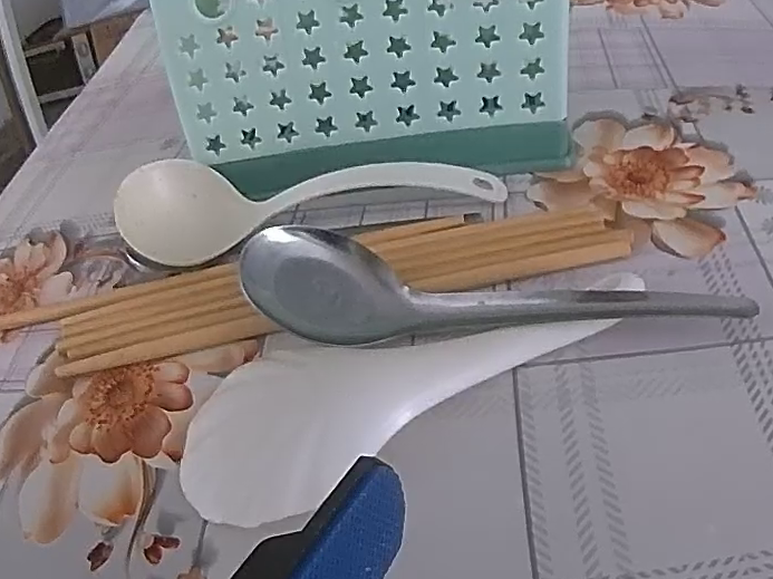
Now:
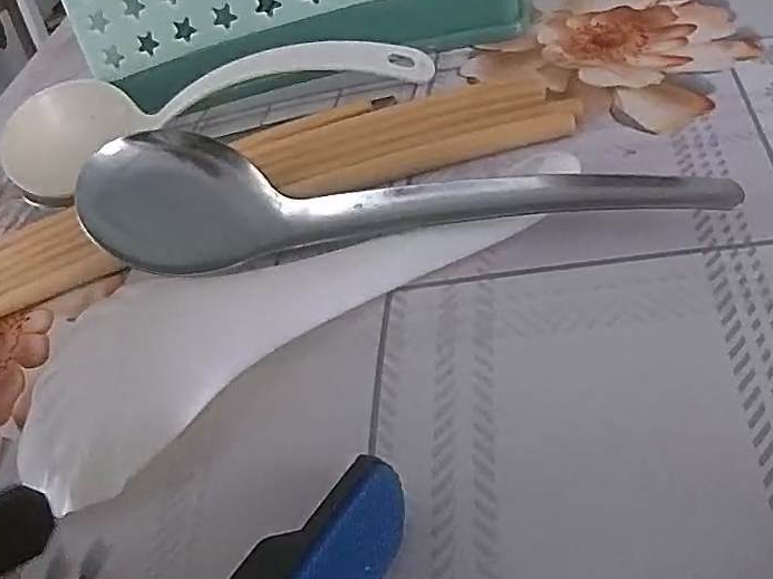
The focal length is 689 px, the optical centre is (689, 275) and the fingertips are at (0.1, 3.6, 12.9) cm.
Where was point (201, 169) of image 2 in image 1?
[346, 263]
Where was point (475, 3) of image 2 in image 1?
[536, 140]
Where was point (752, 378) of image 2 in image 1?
[770, 423]
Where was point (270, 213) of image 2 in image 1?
[405, 303]
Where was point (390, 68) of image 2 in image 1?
[474, 189]
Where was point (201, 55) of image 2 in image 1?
[300, 154]
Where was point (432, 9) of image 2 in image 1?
[501, 141]
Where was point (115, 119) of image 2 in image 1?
[220, 202]
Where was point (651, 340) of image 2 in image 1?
[704, 402]
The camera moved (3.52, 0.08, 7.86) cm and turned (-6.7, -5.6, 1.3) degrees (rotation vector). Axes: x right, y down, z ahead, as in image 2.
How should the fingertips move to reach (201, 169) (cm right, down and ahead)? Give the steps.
Match in image 1: (346, 263)
Lens distortion: too large to triangulate
Depth by eye: about 14.9 cm
Right of the camera: about -13.1 cm
Down from the camera: about -2.9 cm
From the fingertips = (right, down, depth) - fingertips = (-13.1, -2.9, 14.9) - (0.1, 3.6, 12.9) = (-13.2, -6.5, 2.0) cm
Between the fingers? no
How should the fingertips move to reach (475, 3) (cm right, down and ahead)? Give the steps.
Match in image 1: (536, 140)
Lens distortion: too large to triangulate
Depth by eye: about 22.5 cm
Right of the camera: about -7.7 cm
Down from the camera: about -9.8 cm
From the fingertips = (right, down, depth) - fingertips = (-7.7, -9.8, 22.5) - (0.1, 3.6, 12.9) = (-7.8, -13.4, 9.6) cm
Between the fingers? no
